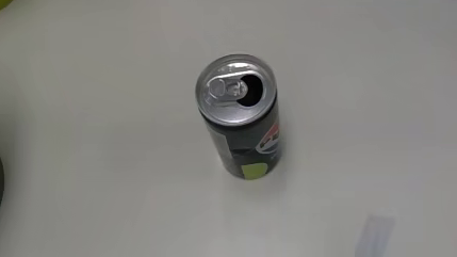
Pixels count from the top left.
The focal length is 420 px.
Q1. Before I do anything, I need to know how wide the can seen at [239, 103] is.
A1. 4.8 centimeters

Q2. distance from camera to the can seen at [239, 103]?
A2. 26.5 centimeters

